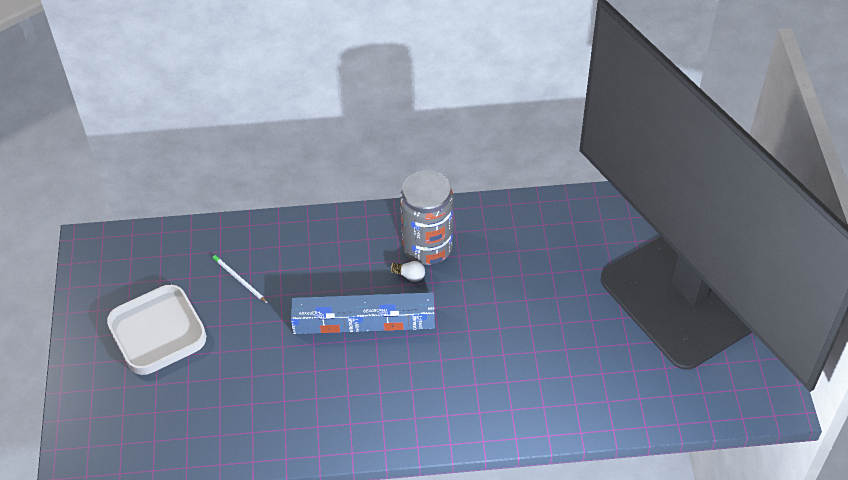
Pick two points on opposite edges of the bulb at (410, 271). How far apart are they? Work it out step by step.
Physical span ≈ 5.4 cm
Opposite edges: (391, 271), (424, 271)
Span in the image = 424 − 391 = 33 px
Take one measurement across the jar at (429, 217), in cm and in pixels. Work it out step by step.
Physical span ≈ 7.9 cm
Opposite edges: (401, 217), (452, 217)
Span in the image = 452 − 401 = 51 px
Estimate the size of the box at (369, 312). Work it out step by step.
Physical span ≈ 21.8 cm
Opposite edges: (291, 316), (433, 310)
Span in the image = √((433 − 291)² + (316 − 310)²) = 142 px
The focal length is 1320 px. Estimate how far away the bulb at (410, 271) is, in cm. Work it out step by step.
Distance from the camera = focal length × physical span ÷ span in the image = 1320 × 5.4 ÷ 33 = 216.0 cm
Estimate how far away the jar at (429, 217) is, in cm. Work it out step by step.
Distance from the camera = focal length × physical span ÷ span in the image = 1320 × 7.9 ÷ 51 = 204.5 cm
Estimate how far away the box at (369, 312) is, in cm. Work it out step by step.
Distance from the camera = focal length × physical span ÷ span in the image = 1320 × 21.8 ÷ 142 = 202.6 cm
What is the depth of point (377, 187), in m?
2.712
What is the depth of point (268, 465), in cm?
192.3
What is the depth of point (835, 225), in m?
1.630
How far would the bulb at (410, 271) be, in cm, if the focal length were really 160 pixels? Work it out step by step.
Distance from the camera = focal length × physical span ÷ span in the image = 160 × 5.4 ÷ 33 = 26.2 cm
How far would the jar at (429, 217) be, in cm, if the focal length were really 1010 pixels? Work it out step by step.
Distance from the camera = focal length × physical span ÷ span in the image = 1010 × 7.9 ÷ 51 = 156.5 cm
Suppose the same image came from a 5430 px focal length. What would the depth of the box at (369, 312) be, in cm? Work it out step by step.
Distance from the camera = focal length × physical span ÷ span in the image = 5430 × 21.8 ÷ 142 = 833.6 cm
